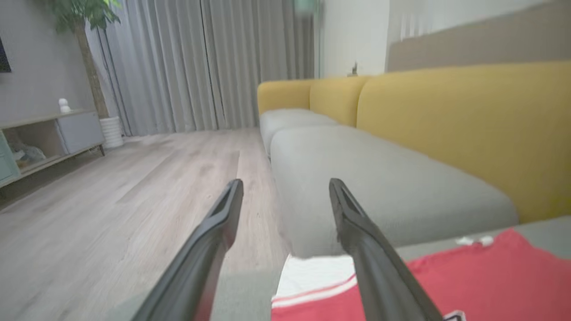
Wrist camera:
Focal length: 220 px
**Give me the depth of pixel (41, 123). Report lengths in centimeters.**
166.1 centimeters.

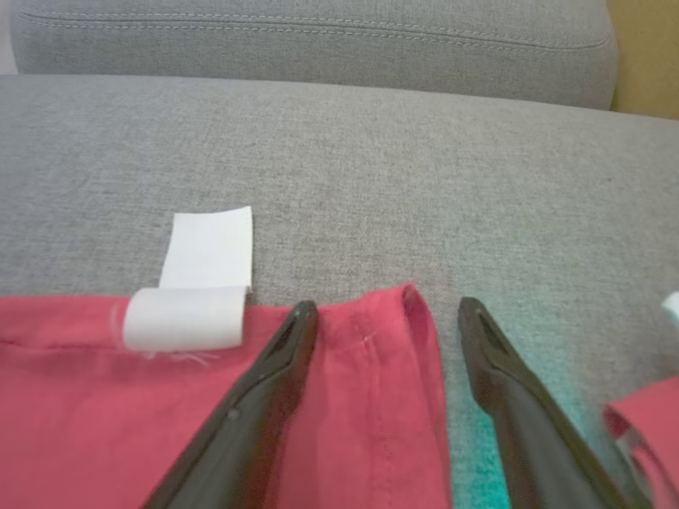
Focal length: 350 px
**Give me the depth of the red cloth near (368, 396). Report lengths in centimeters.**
8.3 centimeters.

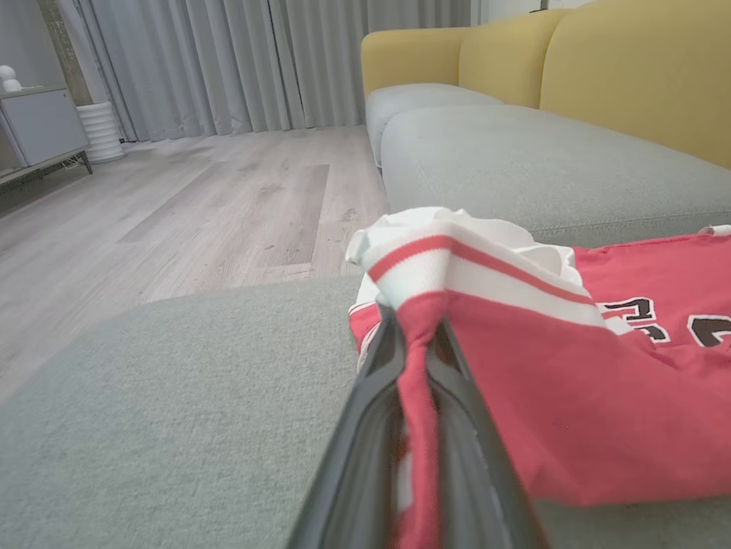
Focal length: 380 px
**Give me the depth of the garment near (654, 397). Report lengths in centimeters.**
11.8 centimeters.

